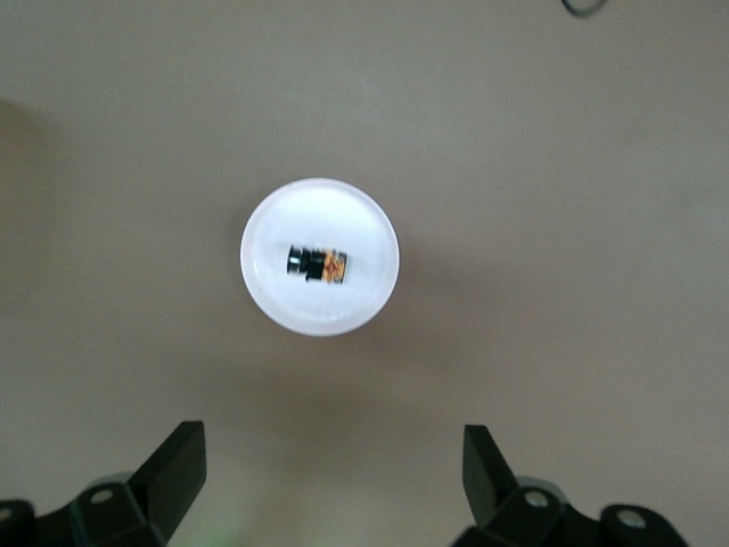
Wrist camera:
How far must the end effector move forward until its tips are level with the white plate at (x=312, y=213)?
Roughly 14.2 in.
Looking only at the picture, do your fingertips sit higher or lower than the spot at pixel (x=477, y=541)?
Higher.
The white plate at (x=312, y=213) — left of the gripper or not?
Yes
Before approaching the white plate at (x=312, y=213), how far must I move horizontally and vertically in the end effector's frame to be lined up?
Left 1.9 in, then up 3.5 in.
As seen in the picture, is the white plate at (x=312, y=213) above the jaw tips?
Yes.
